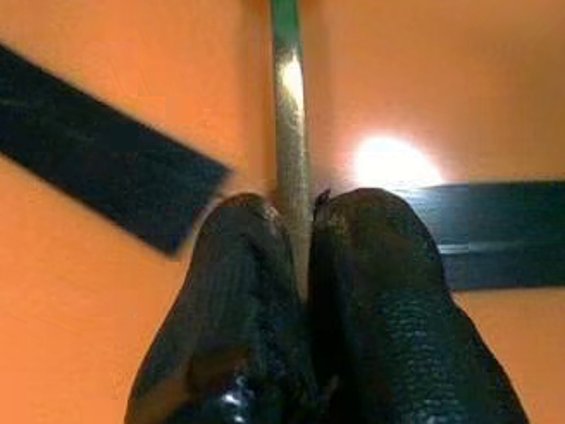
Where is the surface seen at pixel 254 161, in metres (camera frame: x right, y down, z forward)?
(-0.005, -0.009, 0.122)

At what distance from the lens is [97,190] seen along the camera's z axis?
0.407ft

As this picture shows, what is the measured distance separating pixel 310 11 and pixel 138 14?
0.104ft

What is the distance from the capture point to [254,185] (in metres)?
0.122

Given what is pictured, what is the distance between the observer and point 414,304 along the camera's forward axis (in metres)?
0.068

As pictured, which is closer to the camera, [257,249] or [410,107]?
[257,249]

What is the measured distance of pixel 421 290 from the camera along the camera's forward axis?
7.0 centimetres

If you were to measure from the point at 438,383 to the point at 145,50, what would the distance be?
0.086m

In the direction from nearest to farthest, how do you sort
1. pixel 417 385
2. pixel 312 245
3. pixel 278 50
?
pixel 417 385 < pixel 312 245 < pixel 278 50

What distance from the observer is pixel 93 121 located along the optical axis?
0.126 meters

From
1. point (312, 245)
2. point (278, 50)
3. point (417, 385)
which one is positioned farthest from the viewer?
point (278, 50)

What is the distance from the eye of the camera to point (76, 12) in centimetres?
12.8

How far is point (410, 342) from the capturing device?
0.213 feet

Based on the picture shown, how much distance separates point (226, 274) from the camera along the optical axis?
74mm

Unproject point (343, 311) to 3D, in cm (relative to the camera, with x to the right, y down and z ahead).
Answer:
(0.6, 1.0, 7.2)

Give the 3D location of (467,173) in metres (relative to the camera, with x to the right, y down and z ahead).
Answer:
(0.032, -0.007, 0.122)

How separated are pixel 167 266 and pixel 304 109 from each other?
0.037 m

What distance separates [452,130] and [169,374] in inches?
2.98

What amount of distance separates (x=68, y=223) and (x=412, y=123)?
0.209ft

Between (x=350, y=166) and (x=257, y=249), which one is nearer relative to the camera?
(x=257, y=249)

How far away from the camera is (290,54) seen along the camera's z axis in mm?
113

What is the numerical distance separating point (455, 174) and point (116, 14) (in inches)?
2.68

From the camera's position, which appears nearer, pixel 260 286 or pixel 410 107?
pixel 260 286
